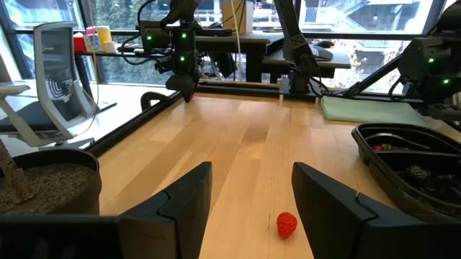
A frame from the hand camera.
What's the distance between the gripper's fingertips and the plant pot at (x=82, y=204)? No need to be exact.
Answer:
It measures 195mm.
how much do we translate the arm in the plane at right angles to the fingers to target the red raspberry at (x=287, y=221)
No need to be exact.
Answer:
Adjust 56mm right and 144mm down.
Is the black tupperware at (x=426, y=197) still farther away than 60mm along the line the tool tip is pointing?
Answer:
yes
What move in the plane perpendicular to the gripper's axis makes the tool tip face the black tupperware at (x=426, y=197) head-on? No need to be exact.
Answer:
Slide 224mm right and 114mm down.
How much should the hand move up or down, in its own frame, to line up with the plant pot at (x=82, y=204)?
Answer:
The gripper should go 84mm down.
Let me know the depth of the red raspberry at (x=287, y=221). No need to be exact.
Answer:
It's 283mm away.
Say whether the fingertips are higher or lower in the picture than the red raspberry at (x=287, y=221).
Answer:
The fingertips are higher in the picture.
